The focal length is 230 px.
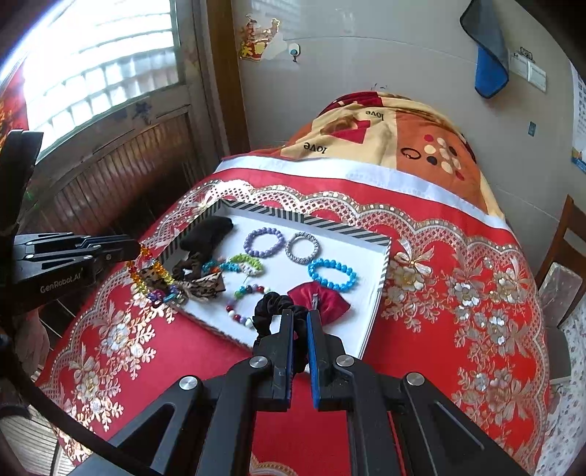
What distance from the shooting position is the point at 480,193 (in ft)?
1.261

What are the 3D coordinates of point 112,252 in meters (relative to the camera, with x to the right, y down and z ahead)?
(-0.147, -0.006, 0.138)

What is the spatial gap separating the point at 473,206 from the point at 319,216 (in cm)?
32.9

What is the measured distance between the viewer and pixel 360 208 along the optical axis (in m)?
0.383

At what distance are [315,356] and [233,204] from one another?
39.1 cm

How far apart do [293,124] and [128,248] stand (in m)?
0.733

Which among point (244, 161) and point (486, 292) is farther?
point (244, 161)

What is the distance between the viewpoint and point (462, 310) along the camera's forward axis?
10.33 inches

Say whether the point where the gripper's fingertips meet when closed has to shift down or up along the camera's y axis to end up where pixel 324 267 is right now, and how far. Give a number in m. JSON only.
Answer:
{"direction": "up", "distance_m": 0.025}

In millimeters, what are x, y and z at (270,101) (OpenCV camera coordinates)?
(-86, -562, 657)

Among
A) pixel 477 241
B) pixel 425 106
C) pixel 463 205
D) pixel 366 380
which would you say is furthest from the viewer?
pixel 425 106

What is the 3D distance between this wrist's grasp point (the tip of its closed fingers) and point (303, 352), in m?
0.023

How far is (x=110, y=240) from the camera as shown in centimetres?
14.4

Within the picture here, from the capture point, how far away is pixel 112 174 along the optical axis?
1.294ft

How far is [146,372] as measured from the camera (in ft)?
0.743

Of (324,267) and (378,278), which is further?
(324,267)

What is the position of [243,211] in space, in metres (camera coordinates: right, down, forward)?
(-0.101, -0.093, 0.422)

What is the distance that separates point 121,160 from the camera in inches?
16.02

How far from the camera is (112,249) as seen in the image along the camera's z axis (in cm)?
13.9

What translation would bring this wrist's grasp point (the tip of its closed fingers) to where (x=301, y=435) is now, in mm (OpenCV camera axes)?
(6, 145, 53)

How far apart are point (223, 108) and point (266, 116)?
16.2 cm

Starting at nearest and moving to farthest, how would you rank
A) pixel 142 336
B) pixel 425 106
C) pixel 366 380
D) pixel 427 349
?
pixel 366 380
pixel 427 349
pixel 142 336
pixel 425 106

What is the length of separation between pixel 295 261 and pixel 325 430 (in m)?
0.238

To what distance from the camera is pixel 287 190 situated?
1.429 ft

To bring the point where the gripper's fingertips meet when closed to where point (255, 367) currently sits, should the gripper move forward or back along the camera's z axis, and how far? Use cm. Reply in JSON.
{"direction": "back", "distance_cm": 5.9}

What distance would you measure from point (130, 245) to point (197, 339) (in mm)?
158

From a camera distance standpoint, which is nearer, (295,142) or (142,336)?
(142,336)
